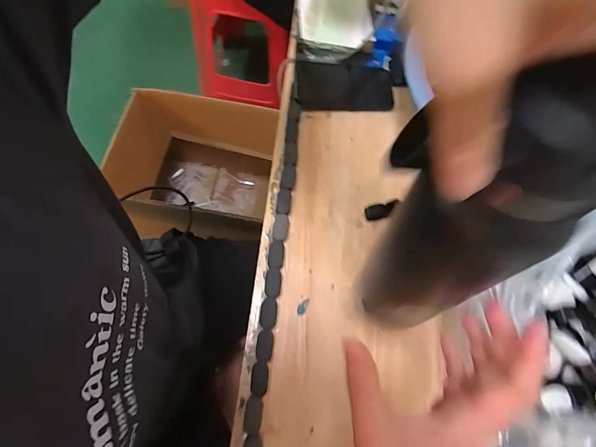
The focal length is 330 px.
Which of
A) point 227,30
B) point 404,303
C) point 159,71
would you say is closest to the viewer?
point 404,303

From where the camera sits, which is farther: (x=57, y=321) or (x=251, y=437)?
(x=251, y=437)

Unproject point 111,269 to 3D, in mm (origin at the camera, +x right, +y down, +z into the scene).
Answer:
(-140, 35, 238)

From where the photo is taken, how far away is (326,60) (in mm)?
553

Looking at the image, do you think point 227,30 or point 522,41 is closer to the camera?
point 522,41

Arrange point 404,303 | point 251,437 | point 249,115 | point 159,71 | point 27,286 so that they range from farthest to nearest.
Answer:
point 159,71
point 249,115
point 251,437
point 404,303
point 27,286

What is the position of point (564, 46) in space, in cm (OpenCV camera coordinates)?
(7.3, -4.9, 9.5)

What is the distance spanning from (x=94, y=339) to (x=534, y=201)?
253 mm

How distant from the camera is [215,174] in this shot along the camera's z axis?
4.078 feet

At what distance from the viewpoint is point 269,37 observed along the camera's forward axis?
104.8 centimetres

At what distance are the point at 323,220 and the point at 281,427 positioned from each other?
0.266 m

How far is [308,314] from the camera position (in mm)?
422

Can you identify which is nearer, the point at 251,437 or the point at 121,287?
the point at 121,287

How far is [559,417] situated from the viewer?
0.343 m

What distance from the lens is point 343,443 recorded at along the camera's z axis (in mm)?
368

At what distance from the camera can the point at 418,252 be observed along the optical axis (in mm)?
195

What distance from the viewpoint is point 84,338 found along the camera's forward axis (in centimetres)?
20.1

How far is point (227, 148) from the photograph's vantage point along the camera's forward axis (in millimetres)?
1035

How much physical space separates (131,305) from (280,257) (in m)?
0.204

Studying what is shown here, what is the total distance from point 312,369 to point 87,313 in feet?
0.919

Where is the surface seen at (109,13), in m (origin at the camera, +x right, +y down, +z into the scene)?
(-0.888, -0.988, 1.516)

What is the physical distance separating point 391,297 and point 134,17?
1860 millimetres

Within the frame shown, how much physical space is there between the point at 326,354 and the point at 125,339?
0.244 meters
